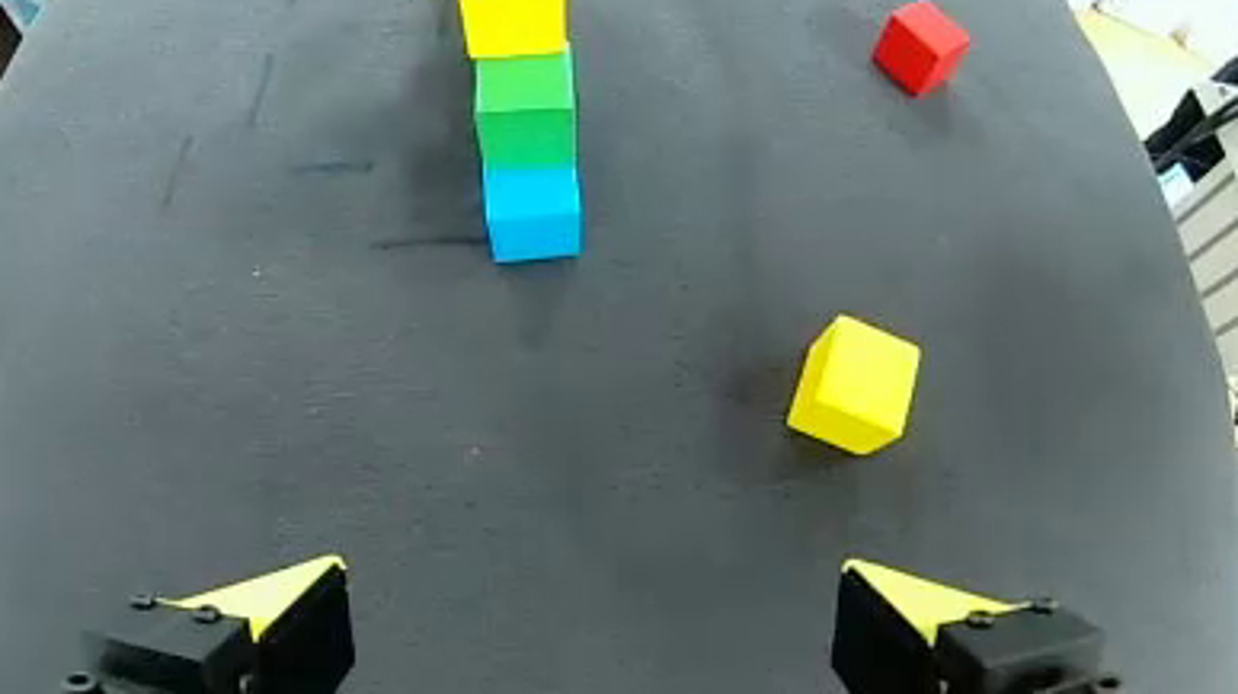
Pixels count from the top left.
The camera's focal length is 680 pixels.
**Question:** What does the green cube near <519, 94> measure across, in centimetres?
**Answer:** 2.8

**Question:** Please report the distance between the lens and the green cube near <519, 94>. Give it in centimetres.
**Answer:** 19.2

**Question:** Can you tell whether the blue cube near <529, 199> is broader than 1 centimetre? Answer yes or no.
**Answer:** yes

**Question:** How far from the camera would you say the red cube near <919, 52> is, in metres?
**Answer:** 0.258

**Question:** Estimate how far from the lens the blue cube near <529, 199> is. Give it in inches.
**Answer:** 8.4

